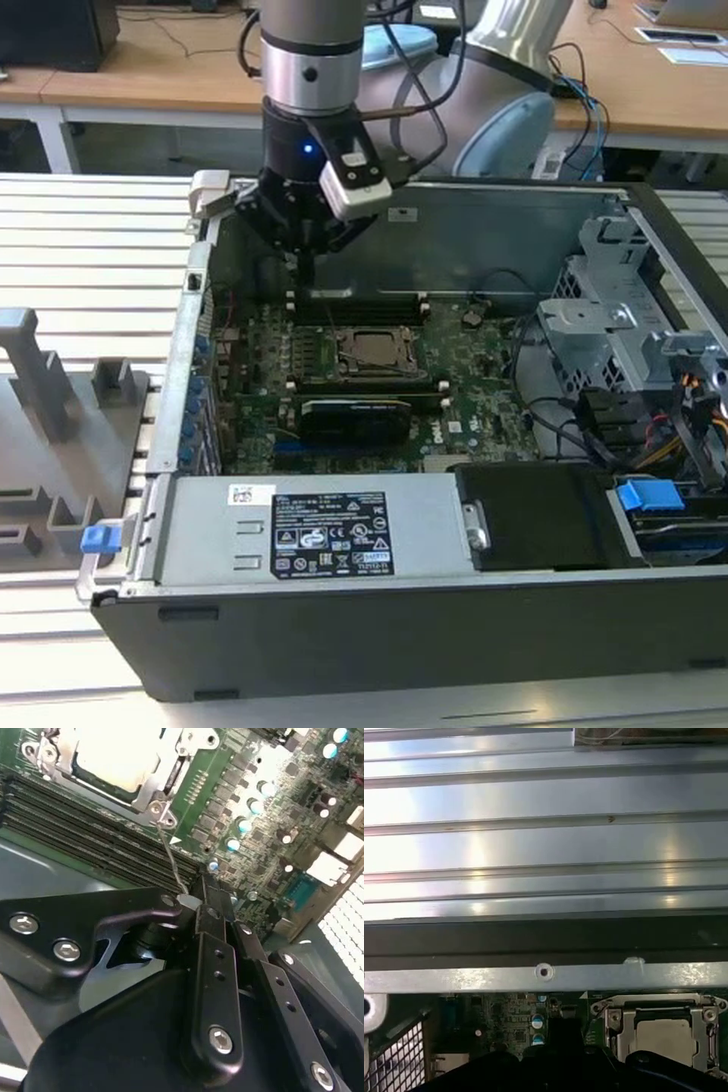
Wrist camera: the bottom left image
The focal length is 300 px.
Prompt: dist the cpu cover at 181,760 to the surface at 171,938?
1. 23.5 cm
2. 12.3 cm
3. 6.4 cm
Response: 2

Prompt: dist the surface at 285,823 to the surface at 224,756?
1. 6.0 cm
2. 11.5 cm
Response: 1

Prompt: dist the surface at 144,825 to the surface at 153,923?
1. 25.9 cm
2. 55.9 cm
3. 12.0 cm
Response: 3

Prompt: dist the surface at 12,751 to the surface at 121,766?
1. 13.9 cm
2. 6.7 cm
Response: 2

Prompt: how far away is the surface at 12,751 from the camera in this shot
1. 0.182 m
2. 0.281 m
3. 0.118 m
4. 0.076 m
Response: 1

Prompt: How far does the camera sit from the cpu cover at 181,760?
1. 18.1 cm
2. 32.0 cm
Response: 1

